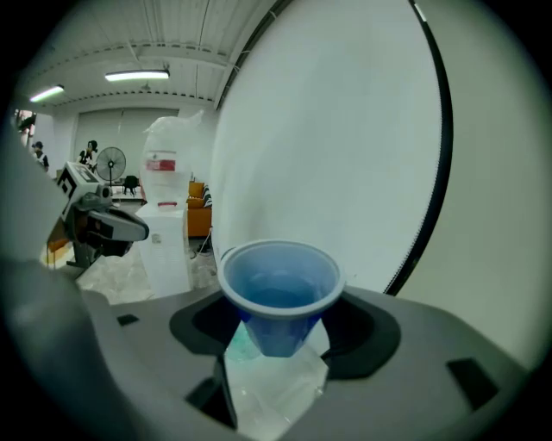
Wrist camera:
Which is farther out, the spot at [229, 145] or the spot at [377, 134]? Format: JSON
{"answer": "spot at [229, 145]"}
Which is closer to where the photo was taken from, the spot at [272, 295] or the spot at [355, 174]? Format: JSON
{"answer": "spot at [272, 295]"}
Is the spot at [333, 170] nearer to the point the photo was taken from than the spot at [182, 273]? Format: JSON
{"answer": true}
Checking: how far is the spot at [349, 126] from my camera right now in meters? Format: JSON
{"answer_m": 0.150}
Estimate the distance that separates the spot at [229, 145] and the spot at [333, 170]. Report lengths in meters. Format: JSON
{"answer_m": 0.938}
